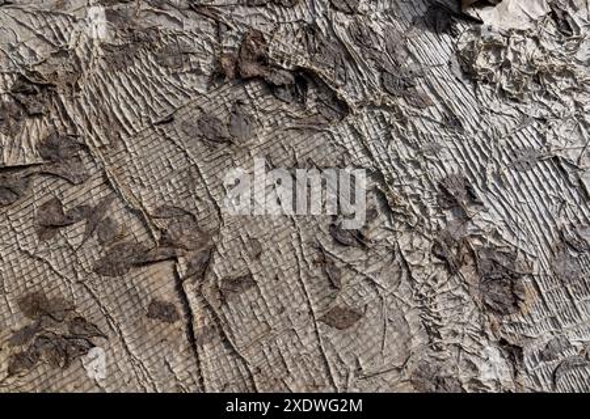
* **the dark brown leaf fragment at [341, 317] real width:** 2.7 centimetres
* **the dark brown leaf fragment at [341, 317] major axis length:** 5.0 centimetres
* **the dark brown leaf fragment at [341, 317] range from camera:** 114.6 centimetres
